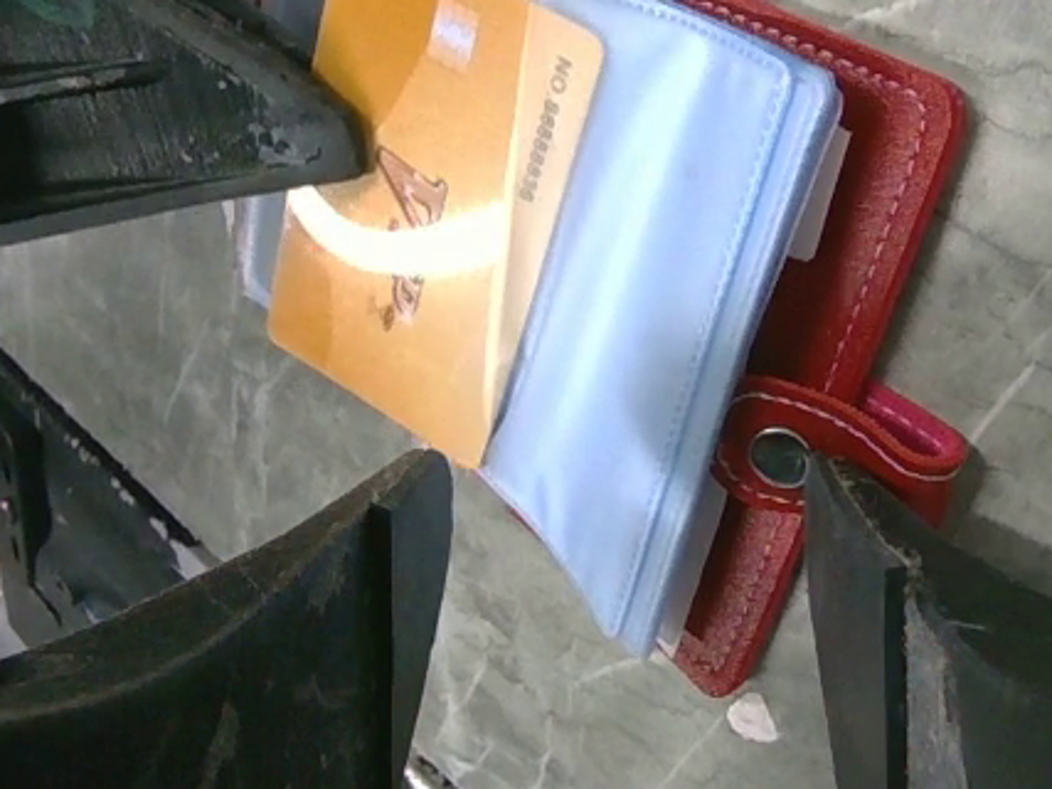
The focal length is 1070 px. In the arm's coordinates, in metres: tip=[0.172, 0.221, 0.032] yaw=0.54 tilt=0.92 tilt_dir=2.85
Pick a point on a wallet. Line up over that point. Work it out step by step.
Wallet: at (767, 326)
Going straight down, the gripper lands at: (673, 461)
Error right in the picture ≈ 0.010 m
Error up in the picture ≈ 0.019 m
Picture right, in the arm's axes = (cos(yaw), sin(yaw)) = (cos(0.54), sin(0.54)) = (0.858, 0.514)
Picture up, in the arm's axes = (-sin(yaw), cos(yaw)) = (-0.514, 0.858)
Move = error right × picture right + error up × picture up = 0.010 × (0.858, 0.514) + 0.019 × (-0.514, 0.858) = (-0.001, 0.021) m
Goal = tip + move = (0.172, 0.221) + (-0.001, 0.021) = (0.171, 0.242) m
Length of the move = √((-0.001)² + 0.021²) = 0.021 m
Lined up before the move (within 0.02 m)? 0.021 ≥ 0.02, so no
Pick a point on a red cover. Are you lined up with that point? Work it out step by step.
Red cover: at (811, 393)
Going straight down, the gripper lands at: (673, 461)
Error right in the picture ≈ 0.019 m
Error up in the picture ≈ 0.012 m
Picture right, in the arm's axes = (cos(yaw), sin(yaw)) = (cos(0.54), sin(0.54)) = (0.858, 0.514)
Picture up, in the arm's axes = (-sin(yaw), cos(yaw)) = (-0.514, 0.858)
Move = error right × picture right + error up × picture up = 0.019 × (0.858, 0.514) + 0.012 × (-0.514, 0.858) = (0.010, 0.020) m
Goal = tip + move = (0.172, 0.221) + (0.010, 0.020) = (0.182, 0.241) m
Length of the move = √(0.010² + 0.020²) = 0.022 m
Lined up (within 0.02 m)? 0.022 ≥ 0.02, so no
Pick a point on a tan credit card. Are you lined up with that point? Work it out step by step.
Tan credit card: at (461, 67)
Going straight down, the gripper lands at: (673, 461)
Error right in the picture ≈ -0.045 m
Error up in the picture ≈ 0.056 m
Picture right, in the arm's axes = (cos(yaw), sin(yaw)) = (cos(0.54), sin(0.54)) = (0.858, 0.514)
Picture up, in the arm's axes = (-sin(yaw), cos(yaw)) = (-0.514, 0.858)
Move = error right × picture right + error up × picture up = -0.045 × (0.858, 0.514) + 0.056 × (-0.514, 0.858) = (-0.067, 0.025) m
Goal = tip + move = (0.172, 0.221) + (-0.067, 0.025) = (0.105, 0.246) m
Length of the move = √((-0.067)² + 0.025²) = 0.072 m
Lined up (within 0.02 m)? 0.072 ≥ 0.02, so no
